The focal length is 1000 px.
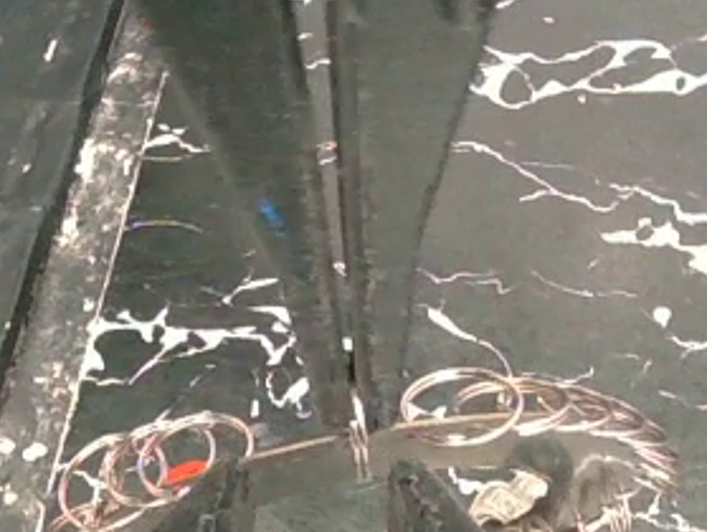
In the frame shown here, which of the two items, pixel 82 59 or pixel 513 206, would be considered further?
pixel 82 59

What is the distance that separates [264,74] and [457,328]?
232 millimetres

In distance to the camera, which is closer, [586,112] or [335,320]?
[335,320]

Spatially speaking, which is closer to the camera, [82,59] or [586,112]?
[586,112]

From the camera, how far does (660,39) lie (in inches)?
15.53

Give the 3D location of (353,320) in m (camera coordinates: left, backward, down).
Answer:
(0.000, -0.151, 0.008)

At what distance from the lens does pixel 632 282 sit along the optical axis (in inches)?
13.70

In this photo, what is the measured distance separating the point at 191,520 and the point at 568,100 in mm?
305

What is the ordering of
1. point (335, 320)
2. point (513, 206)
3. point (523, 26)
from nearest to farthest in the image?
point (335, 320) → point (513, 206) → point (523, 26)

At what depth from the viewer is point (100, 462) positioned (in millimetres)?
329

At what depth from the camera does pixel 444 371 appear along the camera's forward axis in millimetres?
334

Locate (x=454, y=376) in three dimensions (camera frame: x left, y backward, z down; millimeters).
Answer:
(-34, -334, 37)

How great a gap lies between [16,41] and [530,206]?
0.22 meters

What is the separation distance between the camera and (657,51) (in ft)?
1.28

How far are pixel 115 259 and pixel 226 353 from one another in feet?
0.19

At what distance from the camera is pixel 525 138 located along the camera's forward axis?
1.239 feet

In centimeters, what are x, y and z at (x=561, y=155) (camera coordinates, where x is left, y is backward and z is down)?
(-7.6, -37.3, -4.0)

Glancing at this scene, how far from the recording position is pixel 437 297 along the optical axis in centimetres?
34.9

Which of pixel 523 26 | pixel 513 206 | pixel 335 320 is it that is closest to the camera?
pixel 335 320

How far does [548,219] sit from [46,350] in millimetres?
186

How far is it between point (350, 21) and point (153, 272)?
0.844 feet

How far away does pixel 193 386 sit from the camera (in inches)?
13.37

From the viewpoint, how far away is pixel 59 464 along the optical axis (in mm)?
331
